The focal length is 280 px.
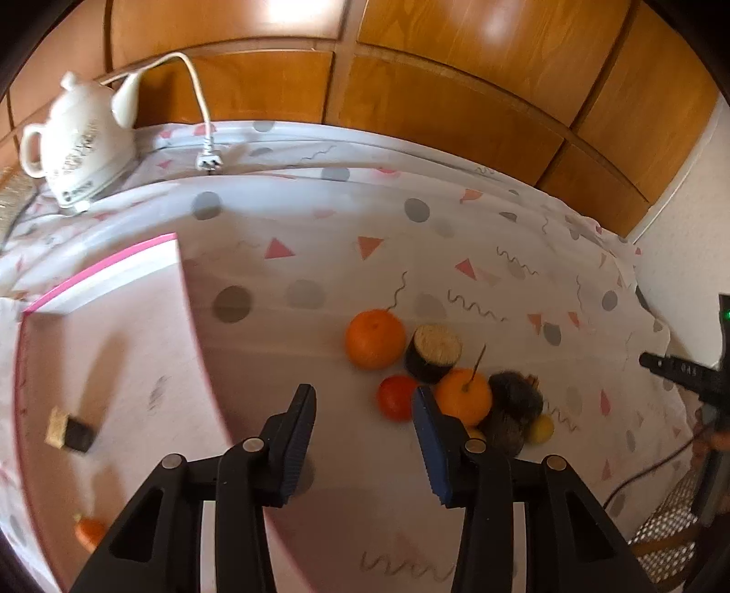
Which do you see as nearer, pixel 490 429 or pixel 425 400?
pixel 425 400

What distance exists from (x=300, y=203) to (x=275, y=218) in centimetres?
3.0

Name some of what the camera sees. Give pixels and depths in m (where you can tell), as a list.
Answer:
- red fruit (397,397): 0.161 m
- stem (474,371)

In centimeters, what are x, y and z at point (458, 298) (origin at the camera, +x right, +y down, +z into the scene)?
(8.7, -1.8, 24.3)

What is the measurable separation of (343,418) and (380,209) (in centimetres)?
20.9

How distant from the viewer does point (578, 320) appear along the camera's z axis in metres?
0.275

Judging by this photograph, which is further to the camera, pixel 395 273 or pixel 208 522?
pixel 395 273

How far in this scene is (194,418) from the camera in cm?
13.7

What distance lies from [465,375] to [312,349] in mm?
100

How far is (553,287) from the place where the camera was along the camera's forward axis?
29.5 cm

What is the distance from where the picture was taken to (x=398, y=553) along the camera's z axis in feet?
0.403

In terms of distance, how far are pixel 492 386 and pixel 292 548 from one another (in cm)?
16.9

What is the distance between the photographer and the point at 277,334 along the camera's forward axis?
0.598 ft

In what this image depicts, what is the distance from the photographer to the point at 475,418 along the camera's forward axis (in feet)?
0.516

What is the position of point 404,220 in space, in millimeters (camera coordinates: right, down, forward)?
(44, -102, 279)

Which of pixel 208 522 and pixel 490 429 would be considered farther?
pixel 490 429

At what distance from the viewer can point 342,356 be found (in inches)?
7.35

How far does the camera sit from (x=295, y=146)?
308 mm
